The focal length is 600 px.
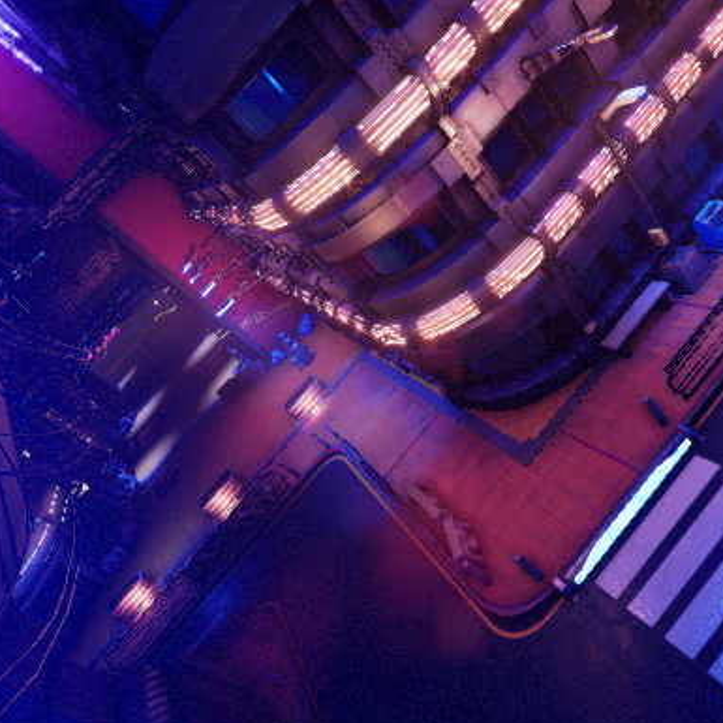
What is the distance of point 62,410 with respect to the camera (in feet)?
166

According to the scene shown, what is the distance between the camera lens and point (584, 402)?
1651cm

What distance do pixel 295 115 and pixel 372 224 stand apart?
9.63 ft

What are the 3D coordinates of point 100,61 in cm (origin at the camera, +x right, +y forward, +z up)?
(-754, 1969, 881)

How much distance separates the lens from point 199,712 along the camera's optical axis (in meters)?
16.2

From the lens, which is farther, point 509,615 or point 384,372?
point 384,372

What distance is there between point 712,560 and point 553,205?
9267 mm

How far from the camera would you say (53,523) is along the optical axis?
33.9 metres

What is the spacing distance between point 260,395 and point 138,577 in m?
11.9

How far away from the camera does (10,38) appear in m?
25.3

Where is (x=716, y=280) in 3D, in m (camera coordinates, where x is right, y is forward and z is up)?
(9.96, 15.87, 2.26)

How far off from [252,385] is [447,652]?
86.9 ft

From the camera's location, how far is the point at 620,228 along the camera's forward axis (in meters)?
16.7

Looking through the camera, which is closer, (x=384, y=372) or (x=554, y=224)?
(x=554, y=224)

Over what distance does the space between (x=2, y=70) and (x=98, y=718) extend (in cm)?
2966

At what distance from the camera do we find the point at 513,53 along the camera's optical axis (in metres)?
14.5

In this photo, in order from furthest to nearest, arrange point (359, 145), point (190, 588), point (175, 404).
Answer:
point (175, 404) → point (190, 588) → point (359, 145)

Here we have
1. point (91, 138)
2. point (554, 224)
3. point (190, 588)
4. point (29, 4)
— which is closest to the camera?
point (554, 224)

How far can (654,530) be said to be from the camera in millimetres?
12536

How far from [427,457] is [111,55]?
551 inches

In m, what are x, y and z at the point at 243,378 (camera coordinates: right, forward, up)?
(-7.24, 39.42, -1.21)

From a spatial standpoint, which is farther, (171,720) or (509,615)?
(171,720)

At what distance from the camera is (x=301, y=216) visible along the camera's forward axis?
15.0 m
